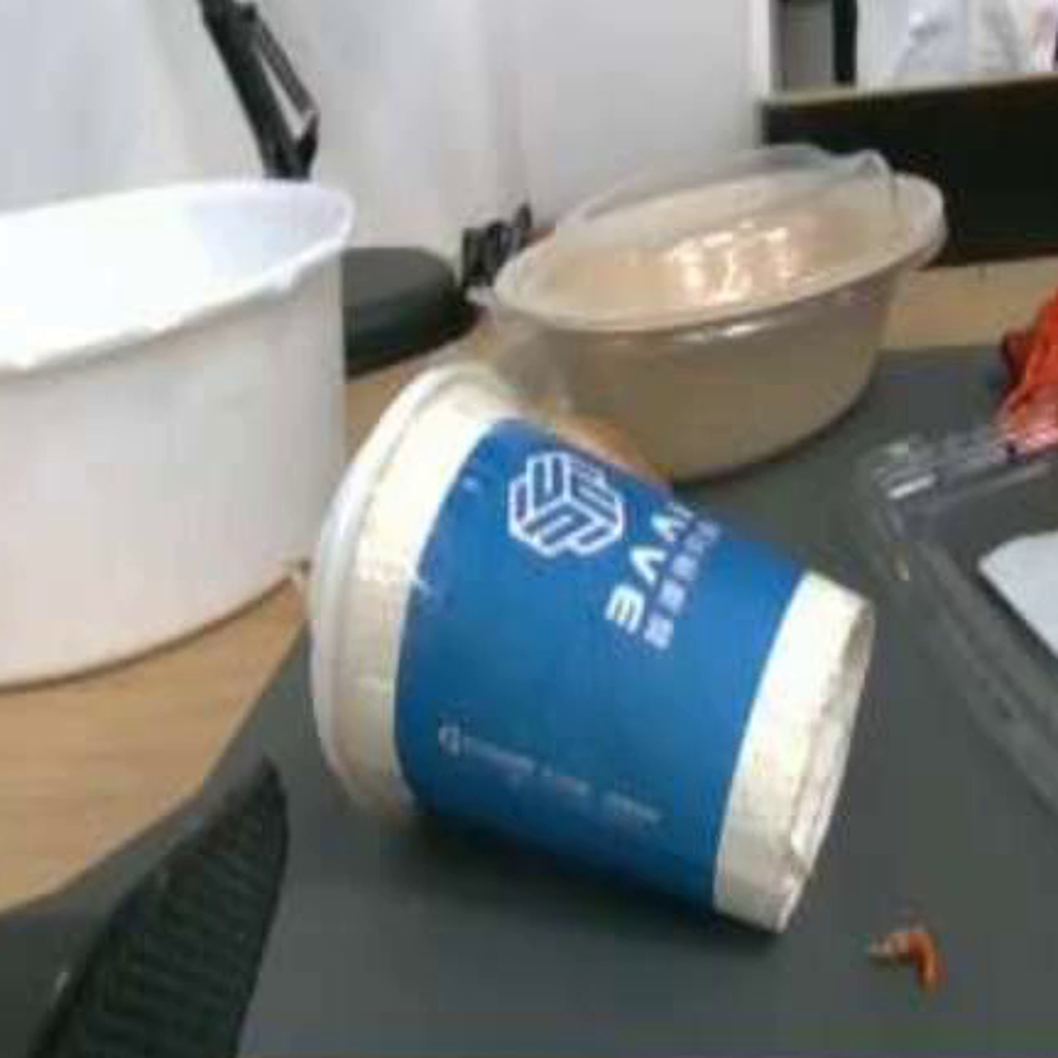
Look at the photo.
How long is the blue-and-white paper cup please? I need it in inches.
roughly 5.1 inches
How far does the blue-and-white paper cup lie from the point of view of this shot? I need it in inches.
roughly 10.5 inches
